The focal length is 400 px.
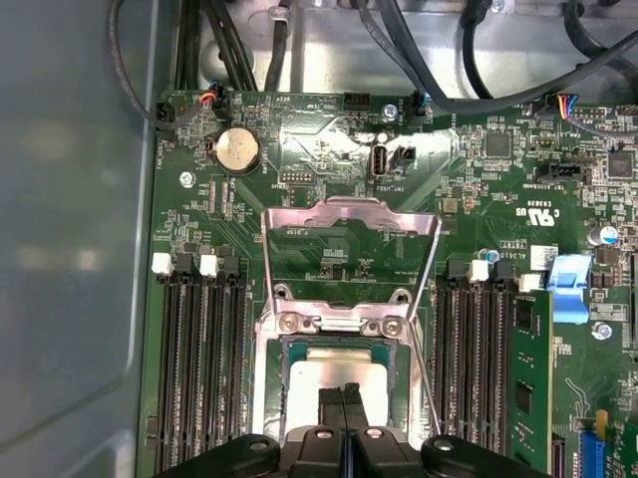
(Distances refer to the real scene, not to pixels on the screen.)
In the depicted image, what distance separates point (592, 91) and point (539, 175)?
5.9cm

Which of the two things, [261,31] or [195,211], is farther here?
[261,31]

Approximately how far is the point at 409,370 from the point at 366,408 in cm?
2.6

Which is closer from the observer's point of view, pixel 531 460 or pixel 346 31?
pixel 531 460

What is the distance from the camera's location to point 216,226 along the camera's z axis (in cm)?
18.5

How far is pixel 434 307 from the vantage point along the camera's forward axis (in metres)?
0.18

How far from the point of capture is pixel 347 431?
0.382 feet

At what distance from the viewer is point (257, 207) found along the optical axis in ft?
0.61

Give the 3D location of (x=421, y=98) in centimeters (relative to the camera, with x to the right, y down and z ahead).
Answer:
(4.5, -6.2, 16.8)

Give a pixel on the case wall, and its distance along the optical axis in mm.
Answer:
[70, 220], 131 mm

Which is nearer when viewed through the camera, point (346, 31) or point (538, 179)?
point (538, 179)

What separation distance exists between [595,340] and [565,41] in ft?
0.50

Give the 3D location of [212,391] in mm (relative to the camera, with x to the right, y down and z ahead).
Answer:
(-47, 67, 179)

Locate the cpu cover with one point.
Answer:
(349,208)

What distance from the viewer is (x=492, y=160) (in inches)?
7.31

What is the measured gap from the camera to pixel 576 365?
0.588 feet

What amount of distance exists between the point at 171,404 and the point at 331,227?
0.11 metres

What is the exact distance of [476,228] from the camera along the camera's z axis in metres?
0.18

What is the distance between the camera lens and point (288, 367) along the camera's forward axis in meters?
0.17
